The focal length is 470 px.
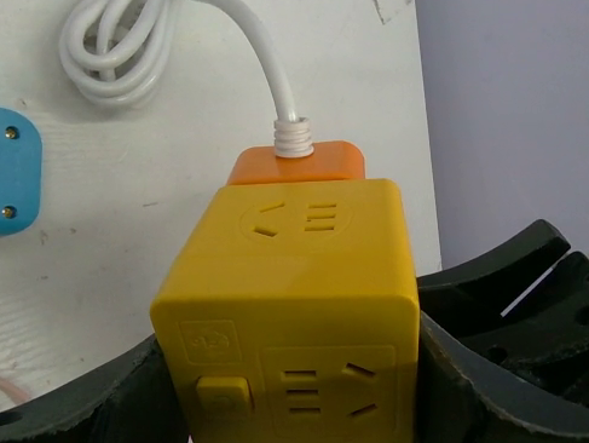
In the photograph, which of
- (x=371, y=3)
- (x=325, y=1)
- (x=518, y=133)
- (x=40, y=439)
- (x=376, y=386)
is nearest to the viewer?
(x=40, y=439)

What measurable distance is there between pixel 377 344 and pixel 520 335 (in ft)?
0.27

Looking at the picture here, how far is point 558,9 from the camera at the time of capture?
520 millimetres

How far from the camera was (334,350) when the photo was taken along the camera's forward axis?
0.329ft

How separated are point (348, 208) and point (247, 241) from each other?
0.093ft

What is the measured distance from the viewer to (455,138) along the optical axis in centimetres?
62.2

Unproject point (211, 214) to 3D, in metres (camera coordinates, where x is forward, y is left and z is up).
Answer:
(0.127, 0.022, 0.002)

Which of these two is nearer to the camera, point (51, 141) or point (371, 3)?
point (51, 141)

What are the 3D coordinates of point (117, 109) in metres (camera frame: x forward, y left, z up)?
(0.278, 0.100, 0.063)

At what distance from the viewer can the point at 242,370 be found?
10.5cm

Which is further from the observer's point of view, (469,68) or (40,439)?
(469,68)

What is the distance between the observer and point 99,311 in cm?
26.7

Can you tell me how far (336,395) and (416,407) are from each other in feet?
0.09

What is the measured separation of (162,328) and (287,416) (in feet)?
0.12

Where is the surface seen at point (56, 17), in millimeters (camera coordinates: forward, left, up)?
(256, 122, 105)

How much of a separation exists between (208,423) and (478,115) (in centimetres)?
57.9

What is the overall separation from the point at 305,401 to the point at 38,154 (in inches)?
7.41

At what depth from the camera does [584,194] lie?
1.758 feet

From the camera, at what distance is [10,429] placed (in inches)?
2.76

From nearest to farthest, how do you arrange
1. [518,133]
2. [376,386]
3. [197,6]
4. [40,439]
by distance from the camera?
[40,439] < [376,386] < [197,6] < [518,133]

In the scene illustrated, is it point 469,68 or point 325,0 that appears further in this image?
point 469,68

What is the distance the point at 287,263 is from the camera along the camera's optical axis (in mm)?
104

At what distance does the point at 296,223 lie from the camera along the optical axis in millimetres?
119
